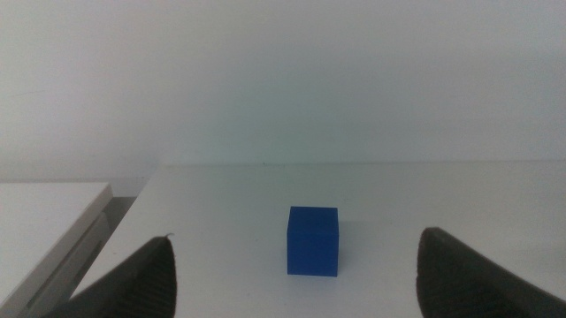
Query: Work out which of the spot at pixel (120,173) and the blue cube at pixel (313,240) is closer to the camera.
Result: blue cube at pixel (313,240)
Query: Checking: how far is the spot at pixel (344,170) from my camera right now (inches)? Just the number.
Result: 24.6
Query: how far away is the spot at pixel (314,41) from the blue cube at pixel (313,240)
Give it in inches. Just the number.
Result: 12.1
